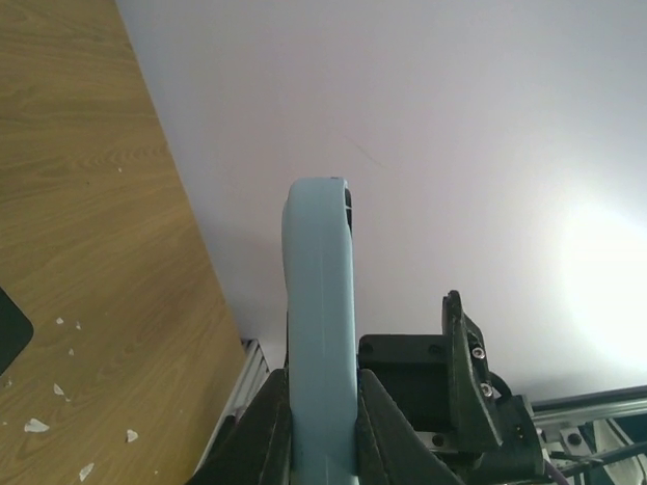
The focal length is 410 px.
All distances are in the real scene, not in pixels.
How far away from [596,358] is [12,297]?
945 mm

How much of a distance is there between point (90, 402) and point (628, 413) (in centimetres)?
96.3

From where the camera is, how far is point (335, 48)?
26.18 inches

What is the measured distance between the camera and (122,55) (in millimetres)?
592

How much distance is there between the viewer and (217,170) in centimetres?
73.6

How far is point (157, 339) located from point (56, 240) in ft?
0.599

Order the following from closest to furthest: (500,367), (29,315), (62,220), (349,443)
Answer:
(349,443), (29,315), (62,220), (500,367)

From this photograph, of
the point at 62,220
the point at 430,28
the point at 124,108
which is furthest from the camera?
the point at 430,28

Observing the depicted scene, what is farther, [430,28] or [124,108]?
[430,28]

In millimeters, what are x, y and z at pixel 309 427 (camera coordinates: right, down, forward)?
(-2, 32, 70)

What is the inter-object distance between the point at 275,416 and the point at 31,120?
0.458 metres

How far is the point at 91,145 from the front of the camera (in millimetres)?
479

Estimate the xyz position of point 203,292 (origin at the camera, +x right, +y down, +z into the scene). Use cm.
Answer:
(-19.8, 8.2, 66.7)

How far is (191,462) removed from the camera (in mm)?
522

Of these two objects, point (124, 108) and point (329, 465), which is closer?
point (329, 465)

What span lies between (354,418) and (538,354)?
0.872m

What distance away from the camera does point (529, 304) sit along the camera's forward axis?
777 mm

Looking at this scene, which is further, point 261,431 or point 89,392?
point 89,392

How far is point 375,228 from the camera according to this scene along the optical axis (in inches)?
29.62

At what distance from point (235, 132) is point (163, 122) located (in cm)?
12.8

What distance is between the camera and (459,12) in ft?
2.086

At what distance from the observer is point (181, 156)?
0.730m

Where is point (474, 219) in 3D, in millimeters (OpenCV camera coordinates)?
(271, -41, 734)
